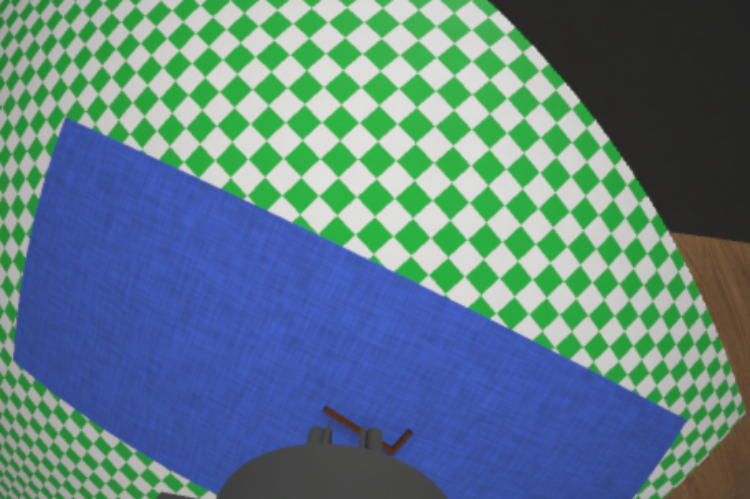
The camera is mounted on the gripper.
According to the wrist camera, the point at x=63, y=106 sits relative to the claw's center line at 184 millimetres up.
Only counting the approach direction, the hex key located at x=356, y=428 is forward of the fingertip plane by 115 millimetres.
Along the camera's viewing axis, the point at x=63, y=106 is 236 millimetres out.
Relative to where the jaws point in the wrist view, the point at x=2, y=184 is 130 millimetres up.
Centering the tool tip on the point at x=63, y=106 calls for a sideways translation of 237 millimetres to the left.
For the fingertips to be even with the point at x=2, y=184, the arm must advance 120 millimetres.
